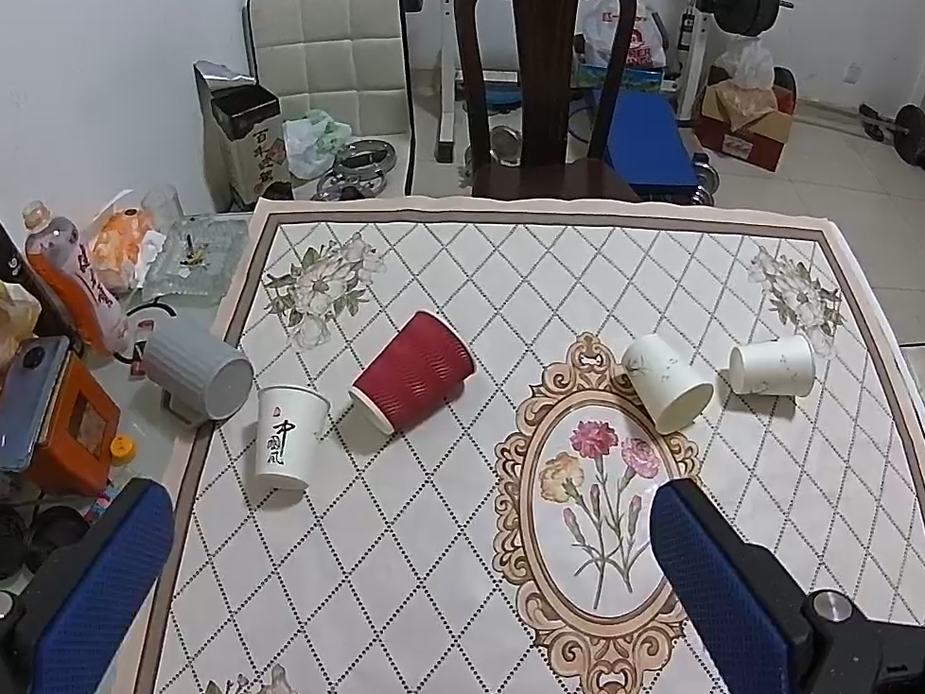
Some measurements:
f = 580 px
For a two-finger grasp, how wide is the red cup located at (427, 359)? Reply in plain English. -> I'd estimate 3.0 inches.
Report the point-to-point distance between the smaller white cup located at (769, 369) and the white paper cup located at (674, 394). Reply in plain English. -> Roughly 5.3 inches.
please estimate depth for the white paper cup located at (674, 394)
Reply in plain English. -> 20.3 inches.
